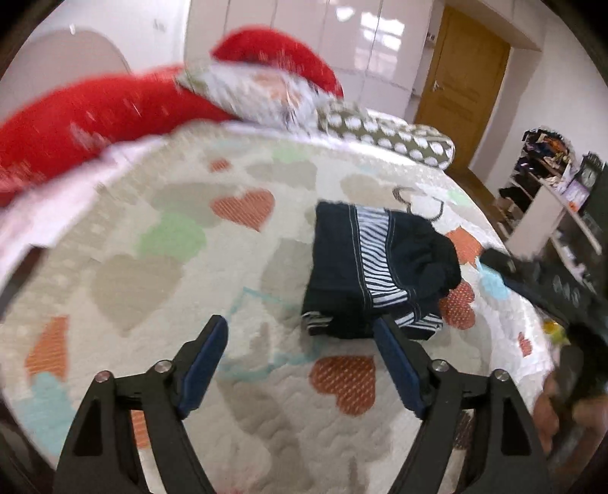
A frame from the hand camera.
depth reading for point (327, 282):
7.3 inches
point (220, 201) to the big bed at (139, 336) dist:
8.3 inches
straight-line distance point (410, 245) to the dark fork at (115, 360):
not visible
